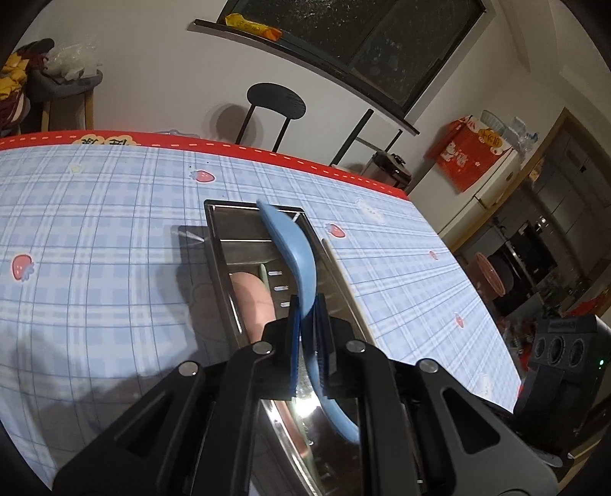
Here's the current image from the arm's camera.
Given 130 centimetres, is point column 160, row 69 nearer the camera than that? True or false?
true

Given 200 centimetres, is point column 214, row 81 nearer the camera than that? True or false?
true

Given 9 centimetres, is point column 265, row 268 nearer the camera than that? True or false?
false

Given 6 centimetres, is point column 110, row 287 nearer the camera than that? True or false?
false

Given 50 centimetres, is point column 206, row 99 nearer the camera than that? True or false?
false

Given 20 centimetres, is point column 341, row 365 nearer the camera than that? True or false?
true

